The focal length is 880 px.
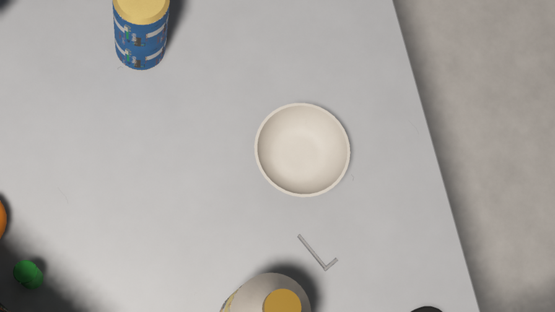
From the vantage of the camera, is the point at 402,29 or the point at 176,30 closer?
the point at 176,30

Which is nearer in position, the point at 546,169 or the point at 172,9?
the point at 172,9

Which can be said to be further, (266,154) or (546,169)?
(546,169)

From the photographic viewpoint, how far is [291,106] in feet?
3.011

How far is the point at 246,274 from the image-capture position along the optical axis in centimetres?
89.8

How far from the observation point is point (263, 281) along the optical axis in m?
0.748

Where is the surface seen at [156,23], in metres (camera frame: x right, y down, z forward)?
(-0.113, -0.124, 0.819)

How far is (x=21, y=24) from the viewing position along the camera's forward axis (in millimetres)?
925

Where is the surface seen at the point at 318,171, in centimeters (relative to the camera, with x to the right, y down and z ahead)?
(4.4, 1.7, 93.1)

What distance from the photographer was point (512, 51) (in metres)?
1.687

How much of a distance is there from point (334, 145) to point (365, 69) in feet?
0.334

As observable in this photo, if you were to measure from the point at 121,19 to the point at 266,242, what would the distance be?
0.892 feet

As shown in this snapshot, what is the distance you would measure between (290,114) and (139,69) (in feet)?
0.546

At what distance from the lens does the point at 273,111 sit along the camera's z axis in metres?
0.913

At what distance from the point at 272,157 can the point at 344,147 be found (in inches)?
3.05

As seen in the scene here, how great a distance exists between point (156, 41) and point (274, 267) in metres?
0.259

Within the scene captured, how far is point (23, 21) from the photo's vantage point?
0.927m

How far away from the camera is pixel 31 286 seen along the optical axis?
2.740ft

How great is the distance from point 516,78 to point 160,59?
944mm

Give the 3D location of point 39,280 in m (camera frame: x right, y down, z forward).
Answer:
(-0.229, 0.120, 0.844)

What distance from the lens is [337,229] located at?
0.924 metres
